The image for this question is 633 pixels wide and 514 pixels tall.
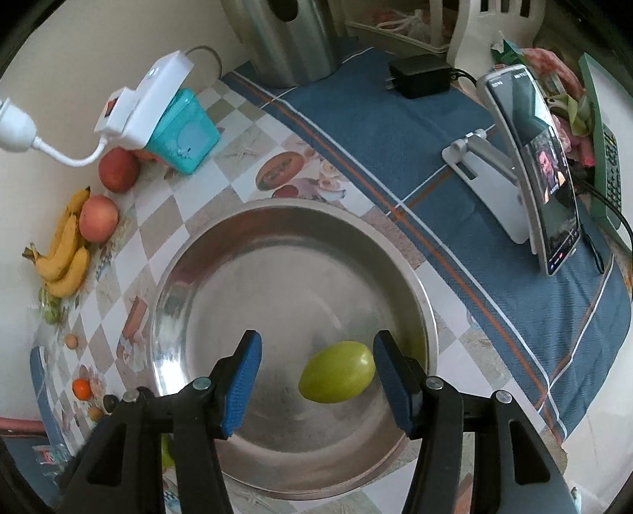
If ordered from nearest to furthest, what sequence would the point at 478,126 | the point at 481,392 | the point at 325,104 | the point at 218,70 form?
the point at 481,392 < the point at 478,126 < the point at 325,104 < the point at 218,70

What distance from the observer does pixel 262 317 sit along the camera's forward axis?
196 mm

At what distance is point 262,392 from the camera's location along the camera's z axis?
7.02 inches

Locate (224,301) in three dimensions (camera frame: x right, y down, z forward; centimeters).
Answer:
(-8.2, 3.9, 20.7)

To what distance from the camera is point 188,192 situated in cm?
25.9

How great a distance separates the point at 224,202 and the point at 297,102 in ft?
0.510

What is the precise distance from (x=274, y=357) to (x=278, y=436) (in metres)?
0.070

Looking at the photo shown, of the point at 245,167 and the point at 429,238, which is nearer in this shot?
the point at 429,238

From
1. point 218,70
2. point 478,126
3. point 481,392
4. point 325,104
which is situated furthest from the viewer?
point 218,70

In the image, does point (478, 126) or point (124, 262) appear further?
point (124, 262)

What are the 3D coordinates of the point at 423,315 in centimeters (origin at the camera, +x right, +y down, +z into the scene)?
(6.6, 3.6, 14.0)

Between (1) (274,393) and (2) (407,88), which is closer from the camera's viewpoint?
(1) (274,393)

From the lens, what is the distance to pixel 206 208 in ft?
0.798

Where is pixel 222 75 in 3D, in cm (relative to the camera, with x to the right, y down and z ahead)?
(-16.7, -33.2, 33.7)

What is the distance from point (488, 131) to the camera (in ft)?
0.656

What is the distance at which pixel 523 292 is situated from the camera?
0.152m

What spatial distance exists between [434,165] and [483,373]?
18.3 centimetres

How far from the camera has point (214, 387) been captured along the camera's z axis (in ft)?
0.237

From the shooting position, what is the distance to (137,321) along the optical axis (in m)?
0.227

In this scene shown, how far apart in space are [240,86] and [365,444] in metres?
0.466

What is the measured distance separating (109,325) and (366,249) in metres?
0.334

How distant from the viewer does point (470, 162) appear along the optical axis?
0.190 meters

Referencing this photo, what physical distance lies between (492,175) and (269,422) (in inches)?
11.66
